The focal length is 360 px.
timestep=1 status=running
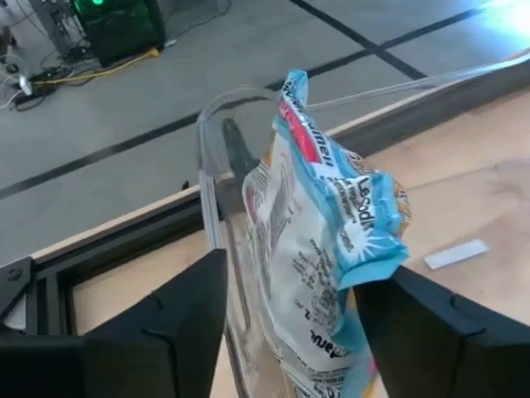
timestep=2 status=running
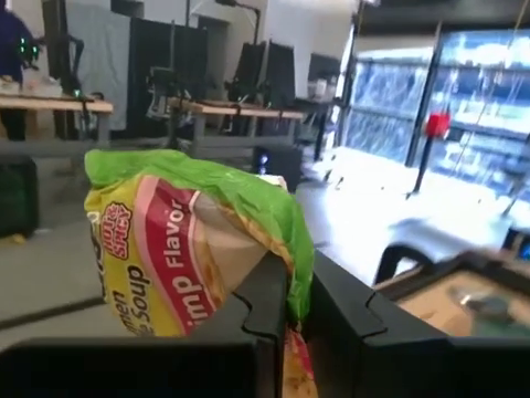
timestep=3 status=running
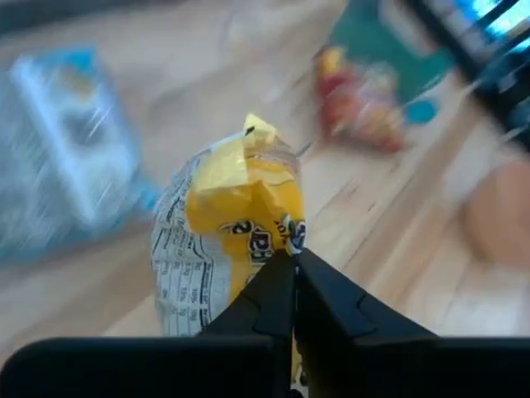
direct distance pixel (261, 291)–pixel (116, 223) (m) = 0.2
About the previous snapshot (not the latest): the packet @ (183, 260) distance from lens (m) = 0.1
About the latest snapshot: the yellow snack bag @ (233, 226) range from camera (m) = 0.1
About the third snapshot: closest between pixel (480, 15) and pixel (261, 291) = pixel (261, 291)
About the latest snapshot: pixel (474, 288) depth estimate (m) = 0.4
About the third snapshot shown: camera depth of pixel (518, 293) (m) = 0.5
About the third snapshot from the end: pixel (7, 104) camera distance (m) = 2.4
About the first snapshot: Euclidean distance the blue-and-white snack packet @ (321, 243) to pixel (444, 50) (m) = 2.4
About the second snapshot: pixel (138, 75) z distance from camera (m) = 3.9
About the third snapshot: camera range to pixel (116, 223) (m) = 0.2
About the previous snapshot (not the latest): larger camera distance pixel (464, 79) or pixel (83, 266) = pixel (464, 79)
